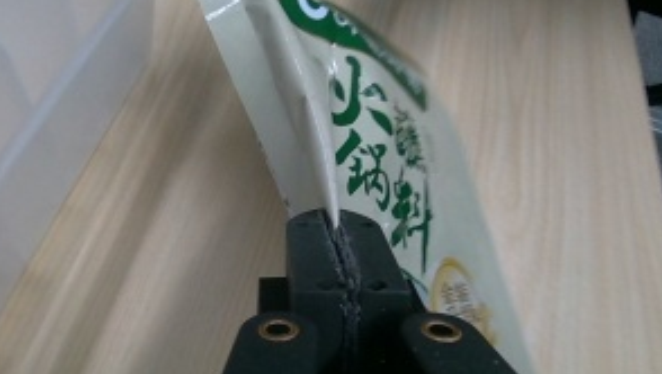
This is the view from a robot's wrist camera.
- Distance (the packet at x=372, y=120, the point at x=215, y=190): 6.3 centimeters
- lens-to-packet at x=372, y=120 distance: 13.9 centimeters
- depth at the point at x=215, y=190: 16.9 centimeters
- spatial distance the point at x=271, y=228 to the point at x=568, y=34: 20.3 centimeters
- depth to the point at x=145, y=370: 13.0 centimeters
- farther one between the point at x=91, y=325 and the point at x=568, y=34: The point at x=568, y=34
